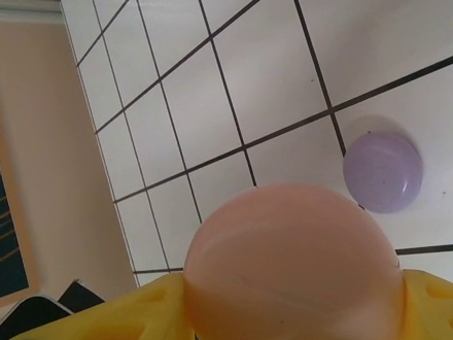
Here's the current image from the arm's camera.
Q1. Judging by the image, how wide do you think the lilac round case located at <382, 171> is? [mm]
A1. 48 mm.

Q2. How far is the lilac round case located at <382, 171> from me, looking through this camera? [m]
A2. 0.233 m.

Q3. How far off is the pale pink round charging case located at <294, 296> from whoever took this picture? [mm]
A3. 85 mm.

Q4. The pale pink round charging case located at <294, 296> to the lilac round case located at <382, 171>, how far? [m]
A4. 0.158 m.

